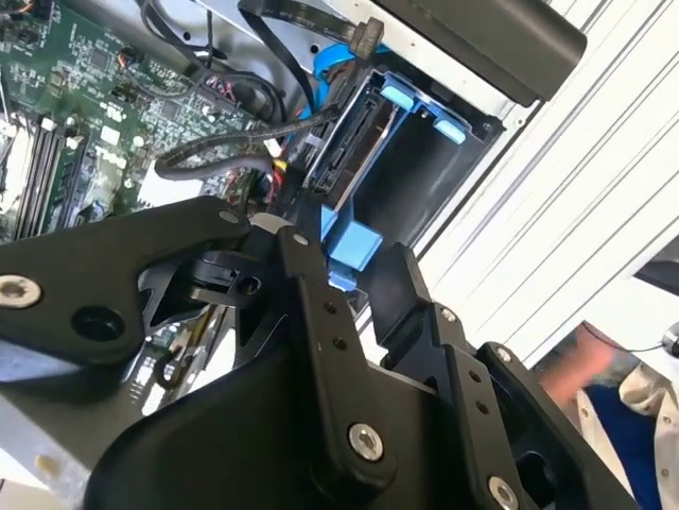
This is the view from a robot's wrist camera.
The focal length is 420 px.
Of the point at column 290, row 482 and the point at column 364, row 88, the point at column 364, row 88 is lower.
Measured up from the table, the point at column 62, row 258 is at 30.1 centimeters.
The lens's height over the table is 36.3 centimeters.
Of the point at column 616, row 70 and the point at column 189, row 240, the point at column 616, row 70 is lower.
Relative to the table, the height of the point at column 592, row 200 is 0.0 centimeters.
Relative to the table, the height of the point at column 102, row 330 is 30.9 centimeters.
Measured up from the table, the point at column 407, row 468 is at 31.9 centimeters.
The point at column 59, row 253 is 30.0 centimeters above the table.
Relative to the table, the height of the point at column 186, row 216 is 27.2 centimeters.
